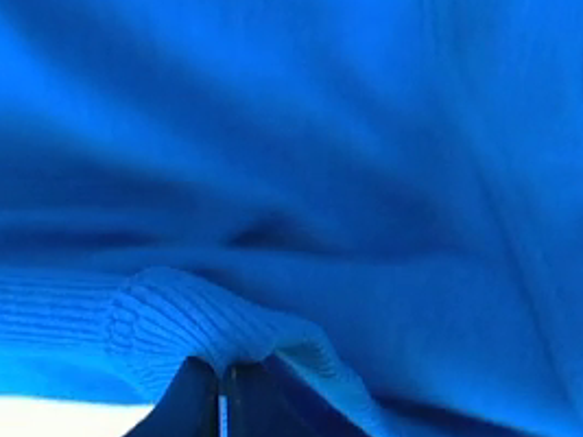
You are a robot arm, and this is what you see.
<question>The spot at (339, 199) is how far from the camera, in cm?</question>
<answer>Approximately 17 cm.</answer>
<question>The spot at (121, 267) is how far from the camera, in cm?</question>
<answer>Approximately 17 cm.</answer>
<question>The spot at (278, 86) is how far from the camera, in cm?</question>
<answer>Approximately 16 cm.</answer>
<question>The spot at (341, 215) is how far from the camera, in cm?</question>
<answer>Approximately 17 cm.</answer>
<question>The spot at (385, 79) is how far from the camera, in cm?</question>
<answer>Approximately 16 cm.</answer>
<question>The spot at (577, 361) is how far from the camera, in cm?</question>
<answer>Approximately 16 cm.</answer>
